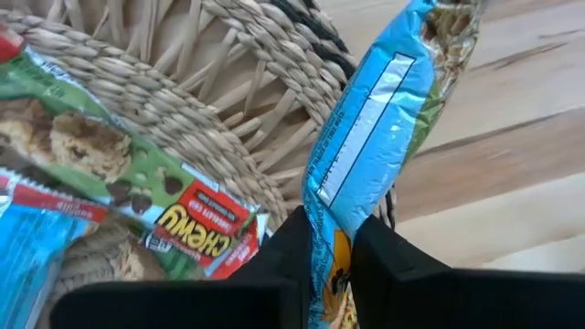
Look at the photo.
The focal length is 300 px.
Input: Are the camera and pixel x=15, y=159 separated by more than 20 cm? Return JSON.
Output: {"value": false}
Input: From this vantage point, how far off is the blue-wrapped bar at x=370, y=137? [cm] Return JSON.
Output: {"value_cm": 8}
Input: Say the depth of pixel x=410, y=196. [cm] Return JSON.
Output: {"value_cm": 18}
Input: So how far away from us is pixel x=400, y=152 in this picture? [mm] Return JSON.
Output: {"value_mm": 84}
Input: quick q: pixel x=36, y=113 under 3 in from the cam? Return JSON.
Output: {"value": false}
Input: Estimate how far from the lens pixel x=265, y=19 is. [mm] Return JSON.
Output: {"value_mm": 122}
